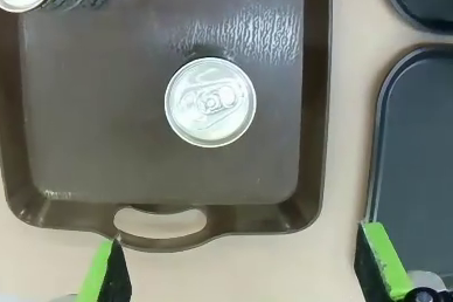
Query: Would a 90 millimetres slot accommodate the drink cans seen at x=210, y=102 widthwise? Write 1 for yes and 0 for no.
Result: 1
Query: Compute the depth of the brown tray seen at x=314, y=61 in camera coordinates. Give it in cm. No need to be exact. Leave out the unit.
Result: 35
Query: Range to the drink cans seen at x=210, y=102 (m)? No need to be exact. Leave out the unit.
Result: 0.23
